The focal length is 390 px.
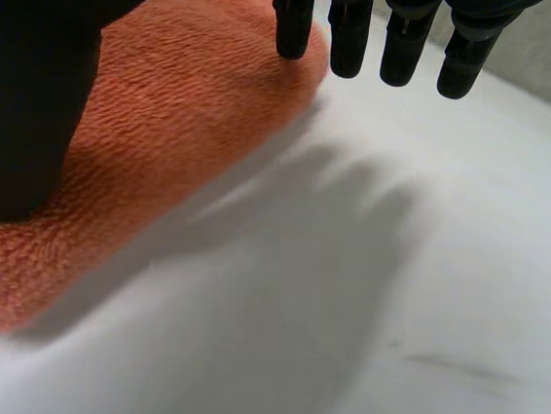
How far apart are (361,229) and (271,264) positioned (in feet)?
0.168

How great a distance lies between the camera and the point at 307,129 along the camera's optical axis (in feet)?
0.747

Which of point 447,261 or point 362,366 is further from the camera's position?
point 447,261

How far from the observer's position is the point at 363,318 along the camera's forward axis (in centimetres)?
13.7

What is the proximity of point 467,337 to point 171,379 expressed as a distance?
0.354 feet

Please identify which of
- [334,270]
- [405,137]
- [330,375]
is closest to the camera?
[330,375]

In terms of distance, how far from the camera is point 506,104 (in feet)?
1.392

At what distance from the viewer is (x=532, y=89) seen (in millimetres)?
510

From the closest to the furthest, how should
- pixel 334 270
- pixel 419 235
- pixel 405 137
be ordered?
1. pixel 334 270
2. pixel 419 235
3. pixel 405 137

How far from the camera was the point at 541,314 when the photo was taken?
0.164m

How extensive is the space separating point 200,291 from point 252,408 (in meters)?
0.041

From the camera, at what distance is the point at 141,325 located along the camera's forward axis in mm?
119

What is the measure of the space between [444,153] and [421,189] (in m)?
0.063

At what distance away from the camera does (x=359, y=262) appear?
158 millimetres

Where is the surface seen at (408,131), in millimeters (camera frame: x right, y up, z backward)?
(94, 54, -272)

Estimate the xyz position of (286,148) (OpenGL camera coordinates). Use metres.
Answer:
(0.006, 0.031, -0.205)

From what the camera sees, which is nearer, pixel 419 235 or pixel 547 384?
pixel 547 384

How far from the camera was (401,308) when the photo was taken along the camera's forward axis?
0.145 m

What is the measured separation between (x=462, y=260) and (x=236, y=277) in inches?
4.27

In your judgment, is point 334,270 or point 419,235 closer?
point 334,270

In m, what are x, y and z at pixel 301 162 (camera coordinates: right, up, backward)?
(0.013, 0.023, -0.201)

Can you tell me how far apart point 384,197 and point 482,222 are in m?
0.058

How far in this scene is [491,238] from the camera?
19.8 cm
